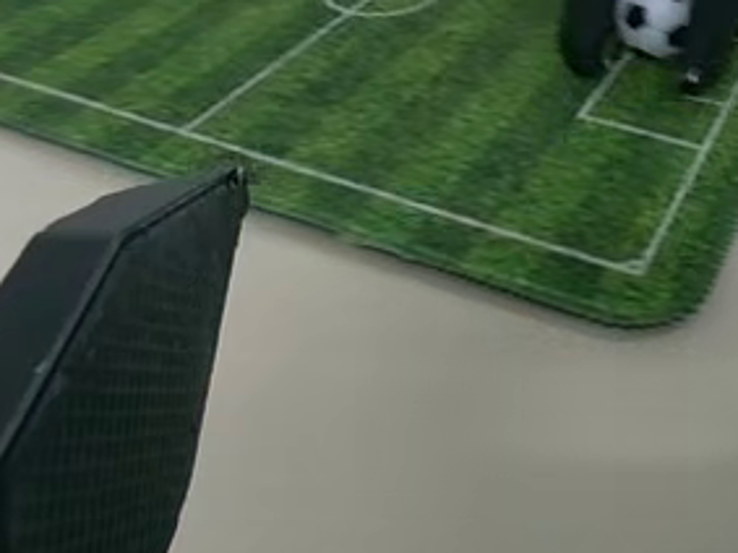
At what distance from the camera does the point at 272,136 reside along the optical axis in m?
0.225

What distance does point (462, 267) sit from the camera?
0.189m

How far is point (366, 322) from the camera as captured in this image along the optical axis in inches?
7.18

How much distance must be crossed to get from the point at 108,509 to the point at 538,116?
0.557 ft

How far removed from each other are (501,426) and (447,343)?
0.021m

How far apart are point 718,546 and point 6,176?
0.158 meters

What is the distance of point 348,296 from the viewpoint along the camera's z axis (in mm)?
187

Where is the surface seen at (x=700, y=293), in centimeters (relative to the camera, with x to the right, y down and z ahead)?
(5.9, 0.3, 17.9)

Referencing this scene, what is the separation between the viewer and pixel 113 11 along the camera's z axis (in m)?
0.275

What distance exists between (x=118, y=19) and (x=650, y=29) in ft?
0.447

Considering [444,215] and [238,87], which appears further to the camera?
[238,87]

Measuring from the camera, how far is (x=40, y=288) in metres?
0.075

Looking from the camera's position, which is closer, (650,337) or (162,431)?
(162,431)

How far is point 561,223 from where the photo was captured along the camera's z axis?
19.7 cm

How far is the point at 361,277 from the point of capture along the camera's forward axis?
191 mm

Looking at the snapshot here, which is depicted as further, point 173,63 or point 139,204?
point 173,63

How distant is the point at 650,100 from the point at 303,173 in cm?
8.2

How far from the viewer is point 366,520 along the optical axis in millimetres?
151

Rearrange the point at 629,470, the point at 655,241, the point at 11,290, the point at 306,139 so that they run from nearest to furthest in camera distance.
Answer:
1. the point at 11,290
2. the point at 629,470
3. the point at 655,241
4. the point at 306,139

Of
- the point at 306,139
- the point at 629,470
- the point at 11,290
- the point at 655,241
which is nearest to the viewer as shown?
the point at 11,290

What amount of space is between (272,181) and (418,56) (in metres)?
0.061

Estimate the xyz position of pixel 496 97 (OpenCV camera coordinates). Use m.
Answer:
(0.029, -0.041, 0.234)

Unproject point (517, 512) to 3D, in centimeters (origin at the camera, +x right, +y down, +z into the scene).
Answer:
(2.1, 3.3, 14.9)
